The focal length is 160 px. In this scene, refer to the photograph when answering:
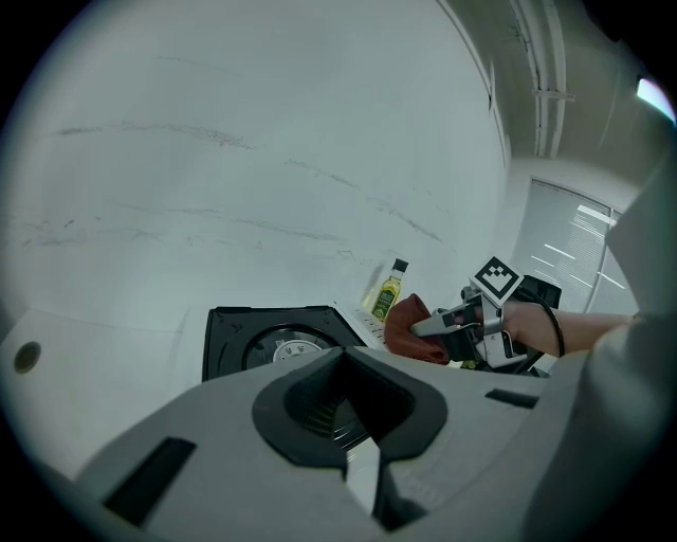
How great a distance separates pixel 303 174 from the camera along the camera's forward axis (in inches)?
8.90

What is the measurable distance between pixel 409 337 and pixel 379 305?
171mm

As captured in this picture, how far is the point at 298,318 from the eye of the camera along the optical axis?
251 millimetres

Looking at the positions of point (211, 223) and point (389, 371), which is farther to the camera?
point (211, 223)

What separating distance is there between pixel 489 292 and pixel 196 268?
1.403 ft

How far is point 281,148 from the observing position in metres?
0.193

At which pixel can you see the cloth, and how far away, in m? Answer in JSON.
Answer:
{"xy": [408, 323], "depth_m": 0.255}

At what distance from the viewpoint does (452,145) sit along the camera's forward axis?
0.399 meters

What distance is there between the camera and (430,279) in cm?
65.9

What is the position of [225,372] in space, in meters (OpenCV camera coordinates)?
(-0.115, 0.102, 0.124)

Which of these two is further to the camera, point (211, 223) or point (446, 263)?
point (446, 263)

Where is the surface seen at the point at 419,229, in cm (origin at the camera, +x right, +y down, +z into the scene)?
(24.4, -12.8, 45.8)

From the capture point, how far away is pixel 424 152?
0.345m

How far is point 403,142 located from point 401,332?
40.5 cm

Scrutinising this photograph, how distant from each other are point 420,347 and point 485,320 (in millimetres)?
103

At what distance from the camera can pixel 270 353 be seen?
6.68 inches

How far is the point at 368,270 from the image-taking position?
1.312 feet

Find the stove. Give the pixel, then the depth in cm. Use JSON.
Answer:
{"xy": [266, 345], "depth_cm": 17.9}
